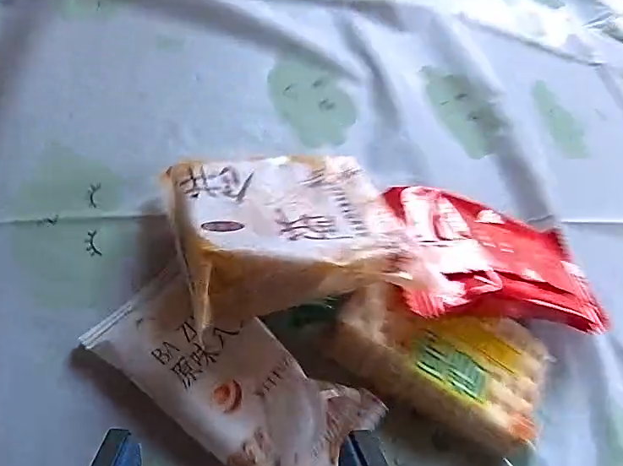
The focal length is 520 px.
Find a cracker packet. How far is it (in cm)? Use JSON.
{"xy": [229, 382], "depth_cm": 15.2}
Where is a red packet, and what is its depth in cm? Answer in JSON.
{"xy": [538, 283], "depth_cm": 18.2}
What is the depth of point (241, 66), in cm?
23.6
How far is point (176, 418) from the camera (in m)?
0.15
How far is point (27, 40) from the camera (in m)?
0.22
